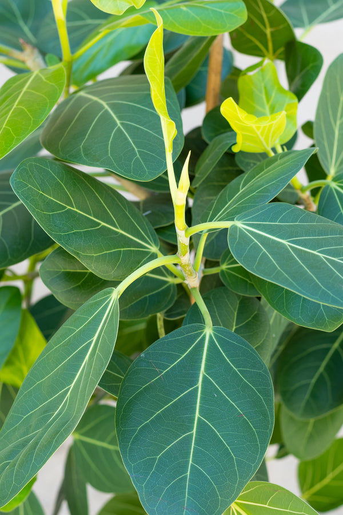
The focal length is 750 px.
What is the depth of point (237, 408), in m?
0.673
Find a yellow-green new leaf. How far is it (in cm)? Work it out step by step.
Position in the image: (159, 80)
Opposite edges: (152, 8), (169, 151)
Size in the image = √((169 - 152)² + (151 - 8)²) = 144 px
Physical size ≈ 11.9 cm
Distance = focal length × physical size / size in the image = 750 × 11.9 / 144 = 62.0 cm
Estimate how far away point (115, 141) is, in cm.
75.7
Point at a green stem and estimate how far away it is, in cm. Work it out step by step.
Position in the image: (146, 270)
Opposite edges: (116, 288), (176, 255)
Size in the image = √((176 - 116)² + (288 - 255)²) = 68 px
Physical size ≈ 6.3 cm
Distance = focal length × physical size / size in the image = 750 × 6.3 / 68 = 69.5 cm
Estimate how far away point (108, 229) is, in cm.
75.0
